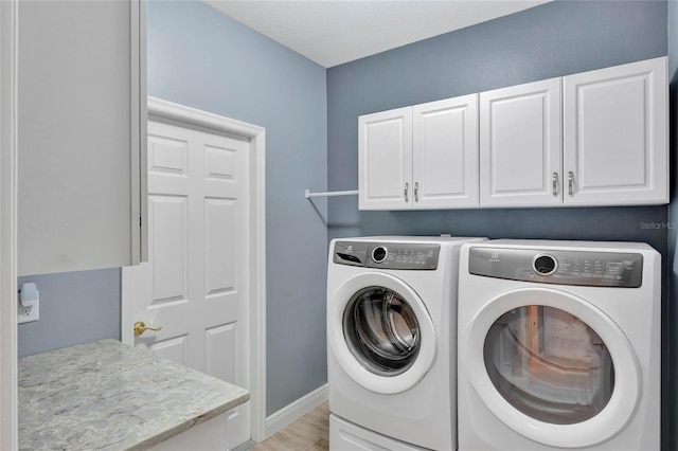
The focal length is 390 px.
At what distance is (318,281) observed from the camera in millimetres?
2912

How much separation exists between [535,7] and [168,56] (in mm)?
1996

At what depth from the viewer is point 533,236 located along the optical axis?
2.16m

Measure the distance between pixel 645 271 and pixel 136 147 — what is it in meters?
1.57

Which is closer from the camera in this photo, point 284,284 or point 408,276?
point 408,276

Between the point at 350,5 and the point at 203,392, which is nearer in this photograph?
the point at 203,392

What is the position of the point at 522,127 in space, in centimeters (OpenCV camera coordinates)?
(89, -47, 187)

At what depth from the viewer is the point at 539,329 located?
5.05 ft

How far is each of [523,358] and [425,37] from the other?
2022mm

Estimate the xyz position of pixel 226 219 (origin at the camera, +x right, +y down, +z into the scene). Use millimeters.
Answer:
(-677, -35, 2326)

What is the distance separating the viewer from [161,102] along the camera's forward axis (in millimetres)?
1872

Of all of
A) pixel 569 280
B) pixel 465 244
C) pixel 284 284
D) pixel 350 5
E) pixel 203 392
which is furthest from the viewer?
pixel 284 284

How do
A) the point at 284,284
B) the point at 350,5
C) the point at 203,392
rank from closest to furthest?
the point at 203,392 → the point at 350,5 → the point at 284,284

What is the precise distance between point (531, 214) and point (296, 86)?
5.70ft

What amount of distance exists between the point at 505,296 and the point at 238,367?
5.49 feet

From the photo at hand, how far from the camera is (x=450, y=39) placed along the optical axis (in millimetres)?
2461

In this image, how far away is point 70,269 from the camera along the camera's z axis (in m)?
0.65

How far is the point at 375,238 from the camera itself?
2.11 metres

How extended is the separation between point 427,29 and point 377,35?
1.02 ft

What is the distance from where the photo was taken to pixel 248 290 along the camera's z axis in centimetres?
246

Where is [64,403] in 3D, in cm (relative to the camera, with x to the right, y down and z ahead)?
(-70, 46, 99)

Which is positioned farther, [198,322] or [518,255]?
[198,322]

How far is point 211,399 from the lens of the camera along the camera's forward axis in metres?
1.01
